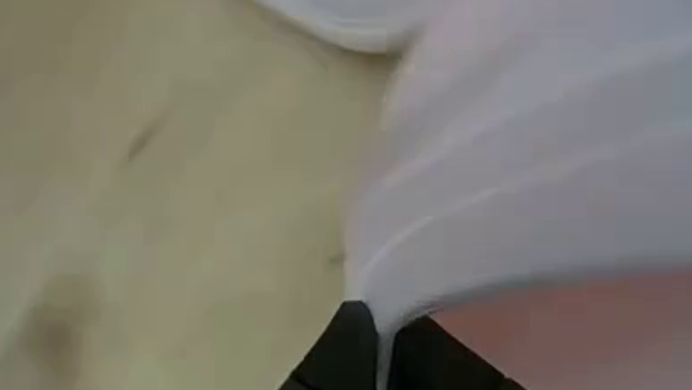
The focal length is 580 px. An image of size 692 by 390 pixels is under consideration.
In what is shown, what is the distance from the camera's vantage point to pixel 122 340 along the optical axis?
0.22m

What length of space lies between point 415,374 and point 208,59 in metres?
0.17

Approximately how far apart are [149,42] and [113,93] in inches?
0.97

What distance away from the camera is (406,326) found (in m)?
0.09

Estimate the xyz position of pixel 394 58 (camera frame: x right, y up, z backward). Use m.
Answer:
(0.017, 0.048, -0.209)

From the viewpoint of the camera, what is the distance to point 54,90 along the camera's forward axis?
0.23 metres

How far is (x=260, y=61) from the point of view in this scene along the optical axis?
21.5cm

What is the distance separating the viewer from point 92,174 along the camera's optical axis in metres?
0.23

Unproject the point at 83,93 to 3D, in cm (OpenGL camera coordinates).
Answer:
(-10.4, 4.0, -22.5)

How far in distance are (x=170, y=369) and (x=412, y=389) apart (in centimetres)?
17.6

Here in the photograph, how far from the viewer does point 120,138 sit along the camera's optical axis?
0.732 ft

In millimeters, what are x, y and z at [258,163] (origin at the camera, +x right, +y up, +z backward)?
(-33, 11, -216)

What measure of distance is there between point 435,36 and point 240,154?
0.267 ft

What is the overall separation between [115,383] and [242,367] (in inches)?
2.17

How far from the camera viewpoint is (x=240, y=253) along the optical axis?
21.7 cm

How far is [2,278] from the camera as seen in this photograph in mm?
231

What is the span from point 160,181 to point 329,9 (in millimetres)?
90

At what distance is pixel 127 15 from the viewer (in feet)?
0.73
